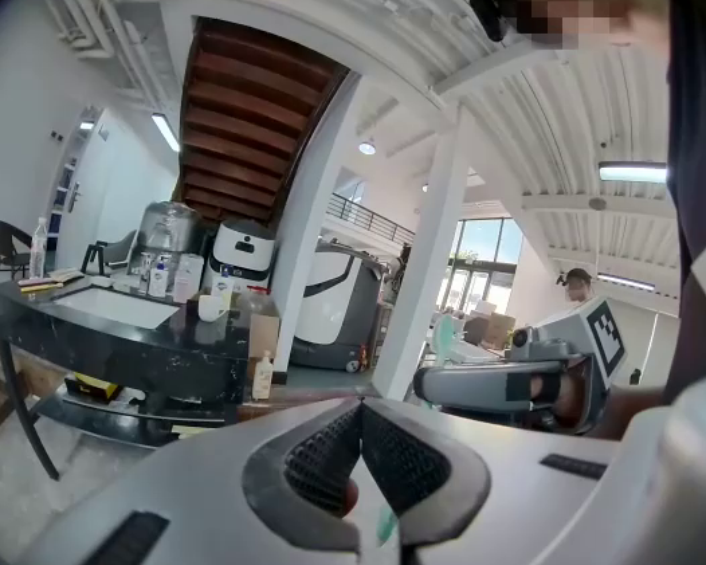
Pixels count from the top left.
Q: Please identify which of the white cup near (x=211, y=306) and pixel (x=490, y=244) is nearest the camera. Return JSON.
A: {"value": "white cup near (x=211, y=306)"}
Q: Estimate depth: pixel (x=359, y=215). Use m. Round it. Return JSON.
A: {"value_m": 6.39}
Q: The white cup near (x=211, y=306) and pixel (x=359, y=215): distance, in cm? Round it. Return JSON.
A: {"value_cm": 623}
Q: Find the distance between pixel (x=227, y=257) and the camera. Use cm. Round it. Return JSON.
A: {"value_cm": 157}
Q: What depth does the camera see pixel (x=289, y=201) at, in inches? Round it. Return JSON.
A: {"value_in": 94}
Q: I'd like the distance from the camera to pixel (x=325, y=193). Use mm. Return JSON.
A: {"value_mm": 1213}
